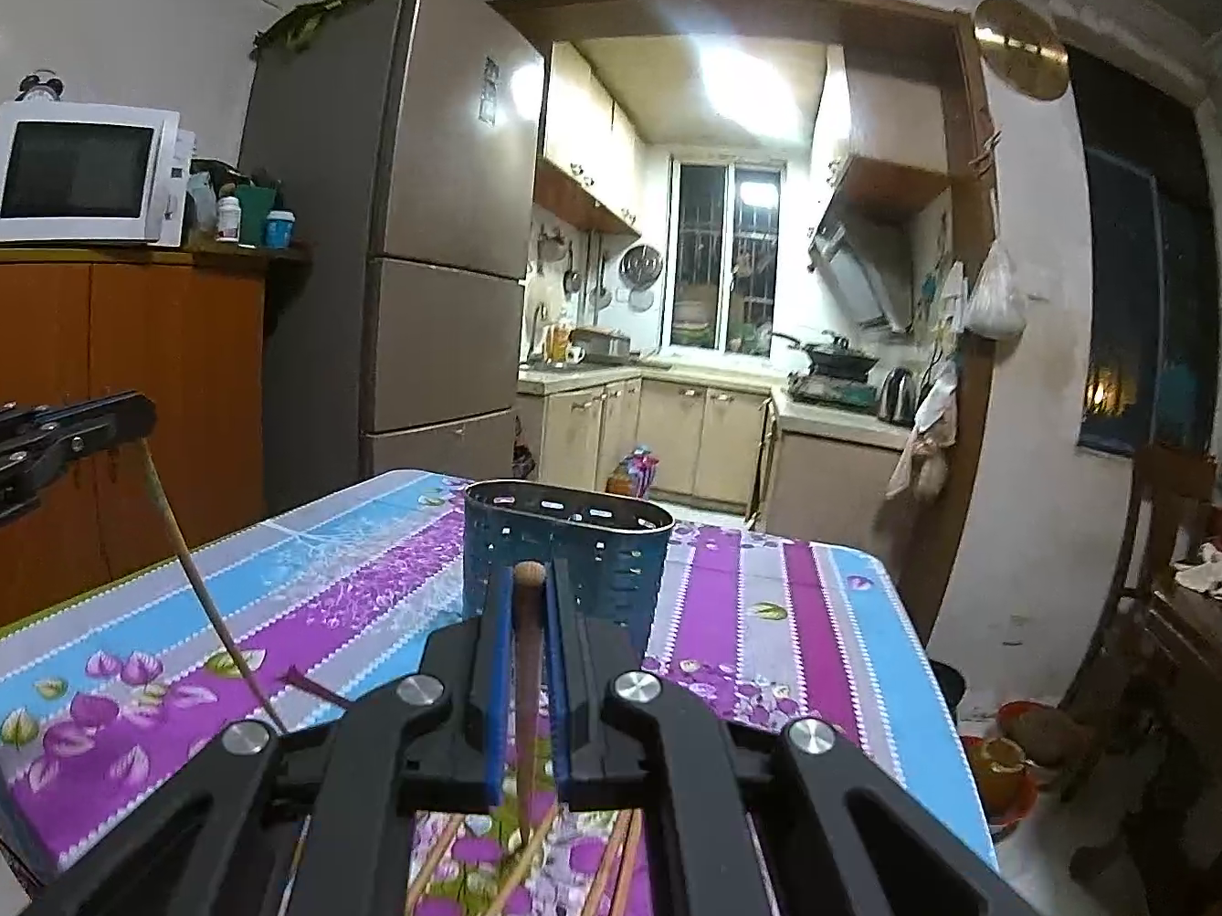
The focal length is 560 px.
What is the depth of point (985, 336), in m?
1.055
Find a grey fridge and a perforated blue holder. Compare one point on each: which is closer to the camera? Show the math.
Grey fridge: pixel (396, 136), depth ≈ 94.5 cm
Perforated blue holder: pixel (615, 541), depth ≈ 35.4 cm
Depths: 35.4 < 94.5
Closer: perforated blue holder
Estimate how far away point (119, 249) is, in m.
0.714
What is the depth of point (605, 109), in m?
2.545
